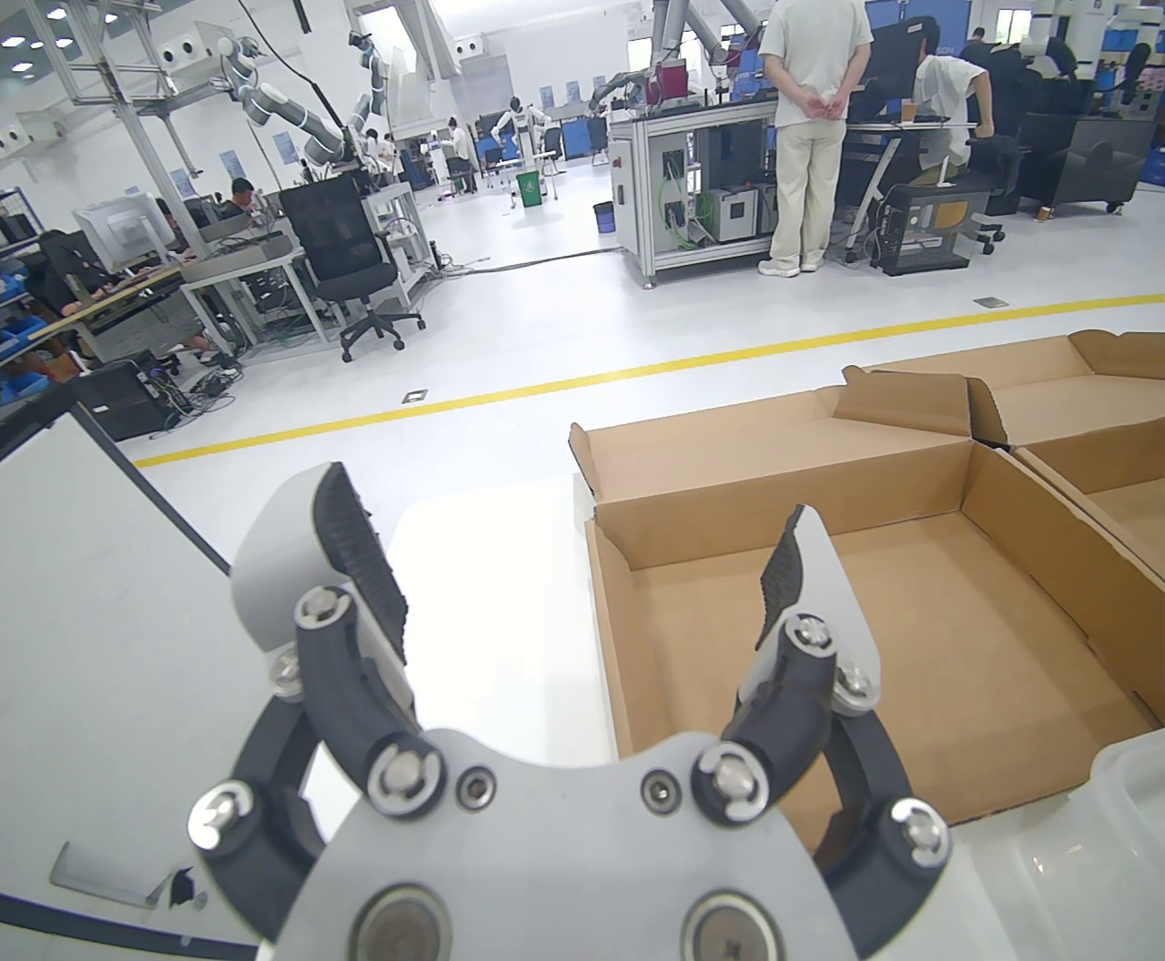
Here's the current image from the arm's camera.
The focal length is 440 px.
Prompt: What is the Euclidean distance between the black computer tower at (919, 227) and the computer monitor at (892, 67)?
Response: 88.9 cm

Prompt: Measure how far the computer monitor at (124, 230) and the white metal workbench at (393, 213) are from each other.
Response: 194.1 cm

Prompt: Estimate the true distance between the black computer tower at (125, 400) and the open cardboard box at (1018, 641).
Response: 395.8 cm

